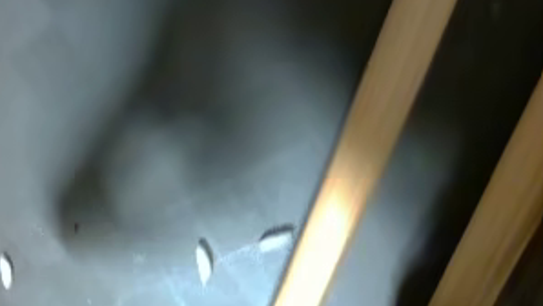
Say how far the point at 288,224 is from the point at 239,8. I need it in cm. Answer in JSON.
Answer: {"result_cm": 3.6}
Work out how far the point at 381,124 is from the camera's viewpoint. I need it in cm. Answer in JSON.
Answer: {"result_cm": 8.9}
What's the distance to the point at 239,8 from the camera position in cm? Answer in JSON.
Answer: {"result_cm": 8.6}
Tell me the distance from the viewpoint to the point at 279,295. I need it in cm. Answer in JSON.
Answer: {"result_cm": 10.6}
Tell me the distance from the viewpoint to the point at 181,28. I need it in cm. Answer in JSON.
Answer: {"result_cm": 8.9}
